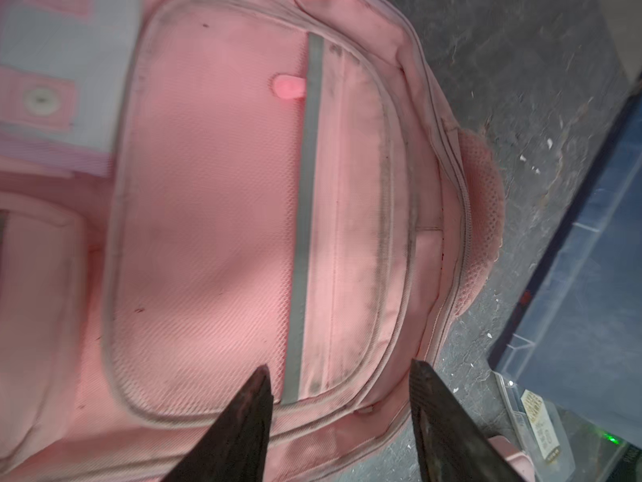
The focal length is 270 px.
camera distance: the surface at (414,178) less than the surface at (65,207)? No.
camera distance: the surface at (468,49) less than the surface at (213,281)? No.
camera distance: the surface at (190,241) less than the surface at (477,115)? Yes.
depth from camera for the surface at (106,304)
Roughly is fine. 14 centimetres from the camera.
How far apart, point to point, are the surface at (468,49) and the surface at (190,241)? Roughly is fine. Best guess: 32 centimetres.
